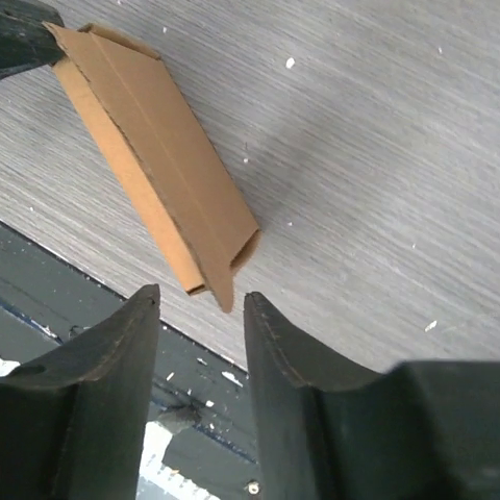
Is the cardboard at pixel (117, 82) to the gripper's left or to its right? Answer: Left.
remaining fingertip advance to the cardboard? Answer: 9.5 cm.
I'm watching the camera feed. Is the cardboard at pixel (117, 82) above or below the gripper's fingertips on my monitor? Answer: Above.
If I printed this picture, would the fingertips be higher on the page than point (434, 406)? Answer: Yes.
